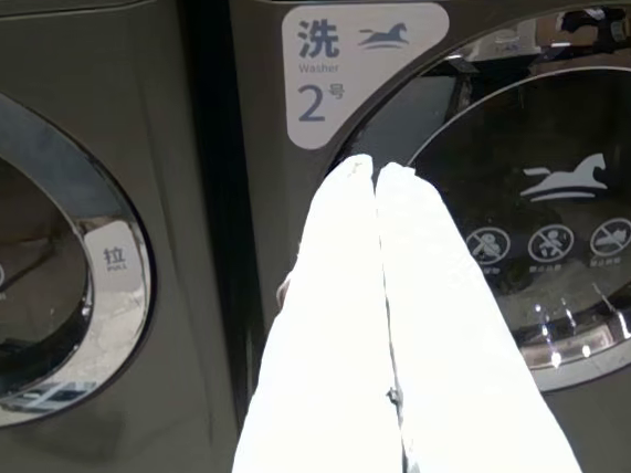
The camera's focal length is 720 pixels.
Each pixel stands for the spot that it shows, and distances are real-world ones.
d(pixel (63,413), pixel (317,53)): 25 inches
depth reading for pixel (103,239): 32 inches
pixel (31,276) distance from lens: 33 inches
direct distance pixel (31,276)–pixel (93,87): 11 inches
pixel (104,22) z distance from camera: 25 inches
